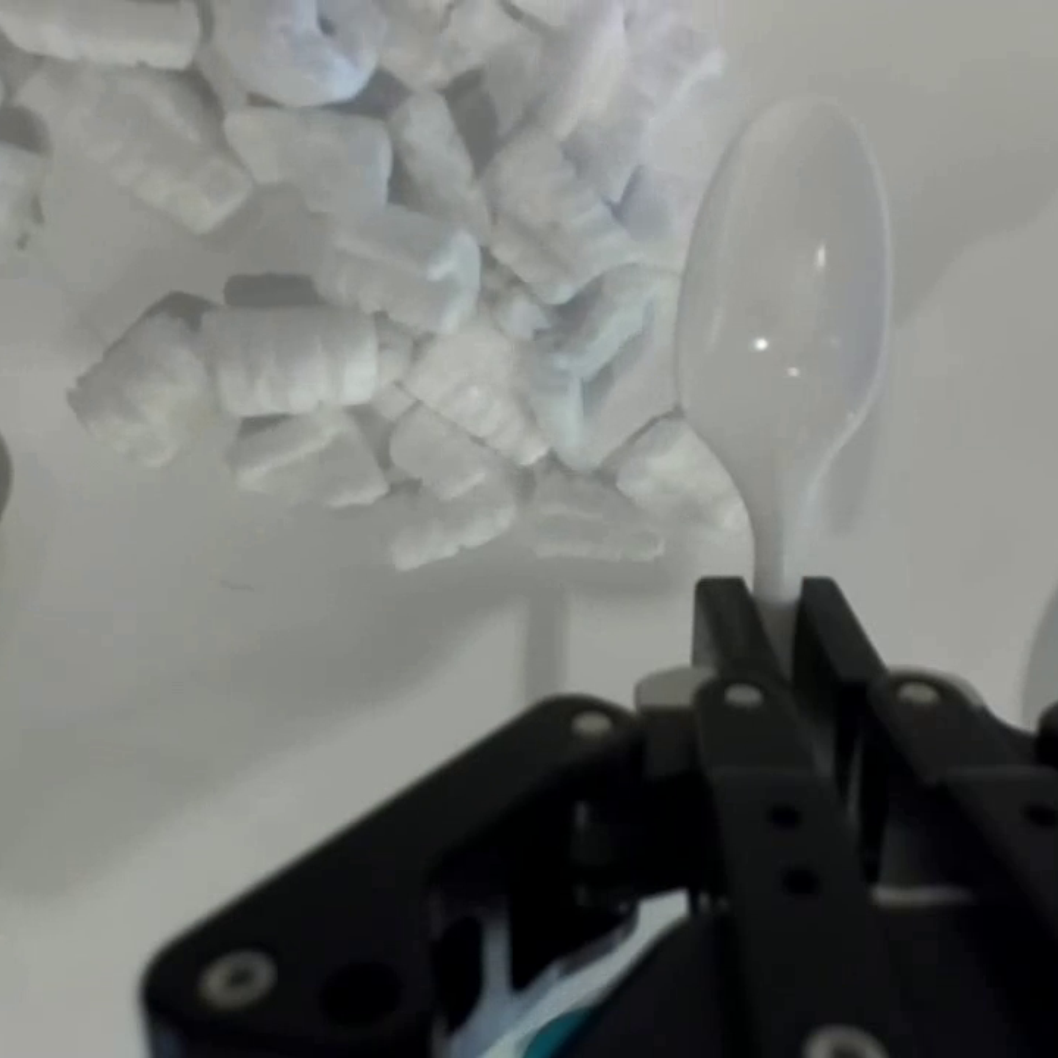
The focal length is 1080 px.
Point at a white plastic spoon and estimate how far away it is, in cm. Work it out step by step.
Pixel: (786, 278)
Endpoints: (677, 369), (882, 384)
Apparent size = √((882 − 677)² + (384 − 369)²) = 206 px
True size ≈ 3.3 cm
Depth = focal length × true size ÷ apparent size = 1080 × 3.3 ÷ 206 = 17.3 cm
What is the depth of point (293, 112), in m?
0.184
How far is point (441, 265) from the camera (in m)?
0.192
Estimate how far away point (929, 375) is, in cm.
23.5
